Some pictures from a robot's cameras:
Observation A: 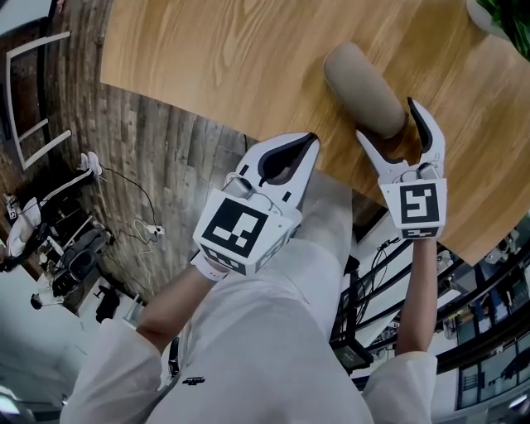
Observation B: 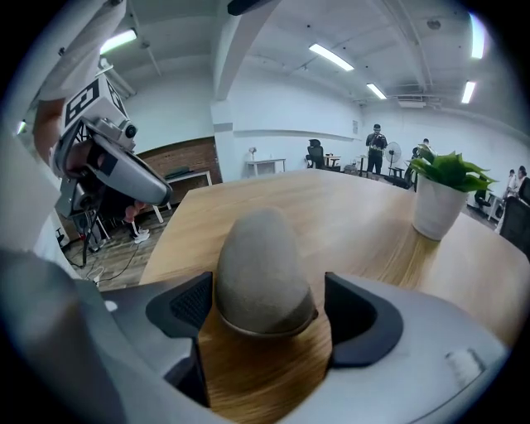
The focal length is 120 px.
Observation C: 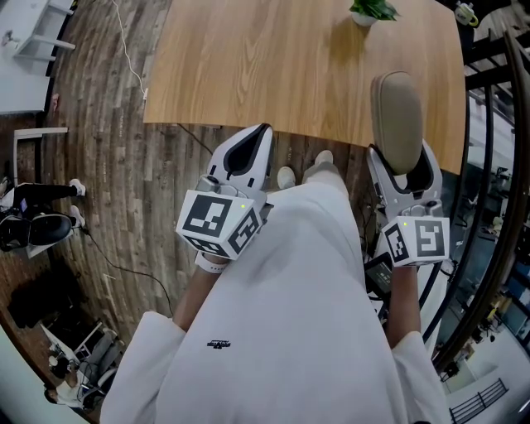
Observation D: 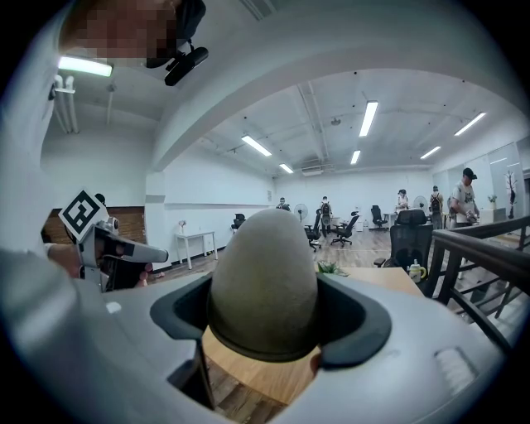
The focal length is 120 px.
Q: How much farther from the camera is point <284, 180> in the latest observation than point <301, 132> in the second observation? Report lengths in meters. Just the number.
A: 3.26
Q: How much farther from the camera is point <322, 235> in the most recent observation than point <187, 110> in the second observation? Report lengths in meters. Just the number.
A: 2.73
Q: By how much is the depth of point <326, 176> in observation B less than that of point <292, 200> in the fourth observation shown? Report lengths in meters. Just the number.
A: 5.67
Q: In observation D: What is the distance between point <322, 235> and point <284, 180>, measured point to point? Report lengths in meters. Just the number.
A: 3.34
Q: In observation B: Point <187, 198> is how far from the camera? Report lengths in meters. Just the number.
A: 0.47
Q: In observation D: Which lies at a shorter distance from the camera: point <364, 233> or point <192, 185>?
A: point <192, 185>
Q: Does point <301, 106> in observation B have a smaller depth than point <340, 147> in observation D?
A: Yes.
